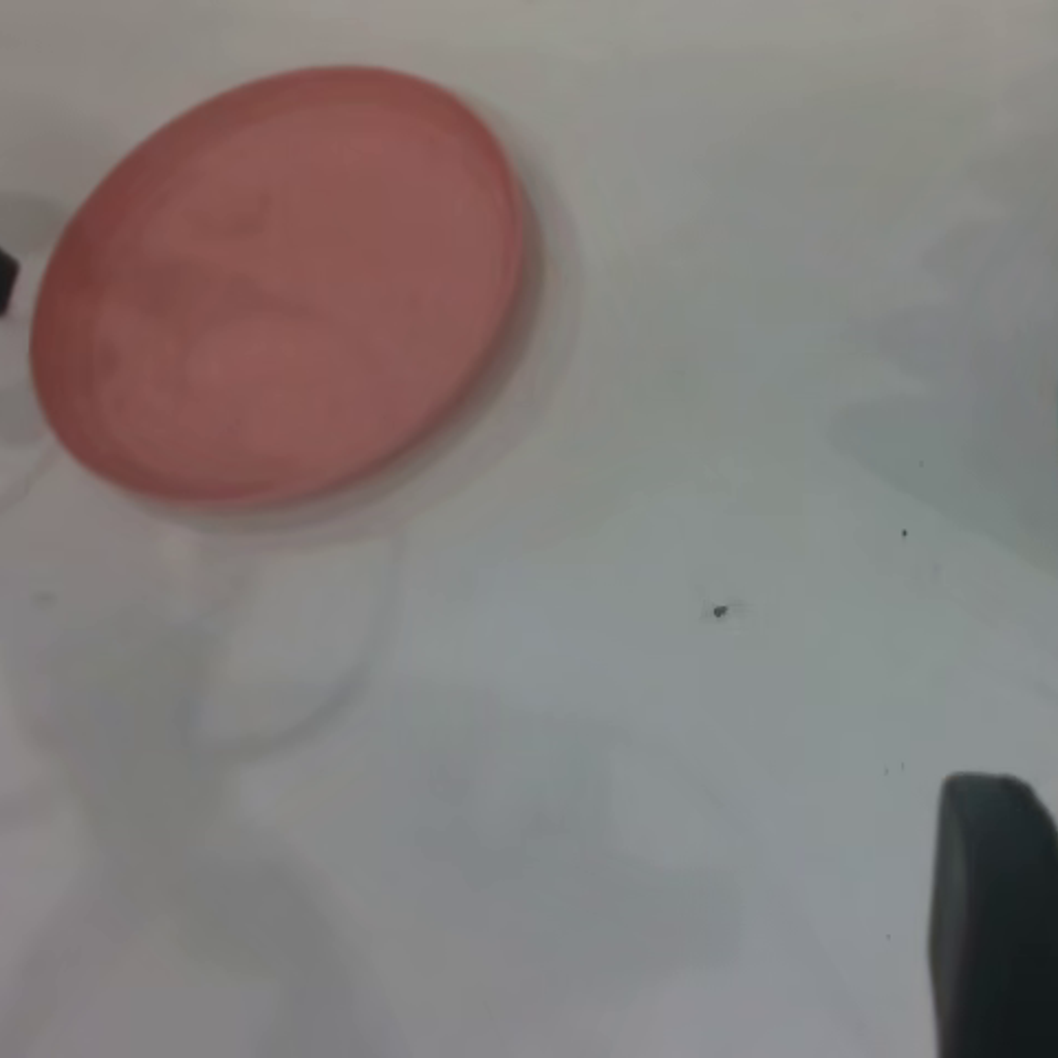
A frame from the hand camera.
How wide must the gripper open to fit around the plate?
around 19.7 cm

please estimate depth for the plate
around 52.4 cm

